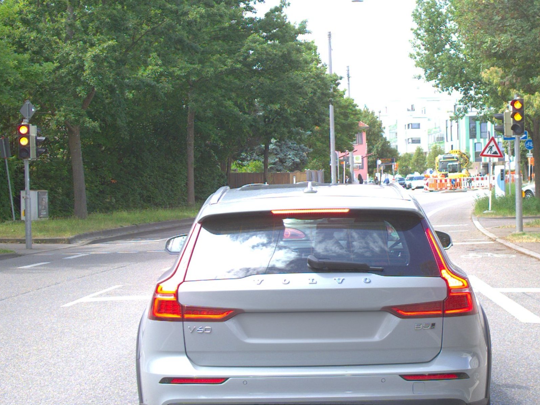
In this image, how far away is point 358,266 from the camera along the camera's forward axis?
283 inches

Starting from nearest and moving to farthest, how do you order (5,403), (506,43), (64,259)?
(5,403), (506,43), (64,259)

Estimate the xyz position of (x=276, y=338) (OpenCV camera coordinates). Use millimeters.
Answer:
(30, 633, 5410)

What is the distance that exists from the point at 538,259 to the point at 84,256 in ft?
36.4

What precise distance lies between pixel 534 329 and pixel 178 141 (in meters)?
46.0

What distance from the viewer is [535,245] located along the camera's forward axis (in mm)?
23865

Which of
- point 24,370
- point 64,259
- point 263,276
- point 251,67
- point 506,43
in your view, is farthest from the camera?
point 251,67

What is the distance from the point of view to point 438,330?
539 cm

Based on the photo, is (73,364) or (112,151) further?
(112,151)

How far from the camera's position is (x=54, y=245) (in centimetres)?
3131

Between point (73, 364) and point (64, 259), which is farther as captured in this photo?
point (64, 259)

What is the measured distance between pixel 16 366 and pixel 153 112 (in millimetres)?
39585

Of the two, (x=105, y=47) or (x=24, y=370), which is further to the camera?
(x=105, y=47)

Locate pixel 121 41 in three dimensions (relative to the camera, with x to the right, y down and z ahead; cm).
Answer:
(-423, -454, 3291)

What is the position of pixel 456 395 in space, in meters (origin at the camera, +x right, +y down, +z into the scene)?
(0.86, 0.89, 5.36)

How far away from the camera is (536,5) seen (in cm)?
2349

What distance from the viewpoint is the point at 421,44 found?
42.5m

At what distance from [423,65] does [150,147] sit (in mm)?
15957

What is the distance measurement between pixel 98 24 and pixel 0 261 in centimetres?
1727

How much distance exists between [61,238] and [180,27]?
993cm

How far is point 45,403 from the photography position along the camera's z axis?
27.4ft

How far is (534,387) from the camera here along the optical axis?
28.0 ft

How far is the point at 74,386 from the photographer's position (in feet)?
28.8
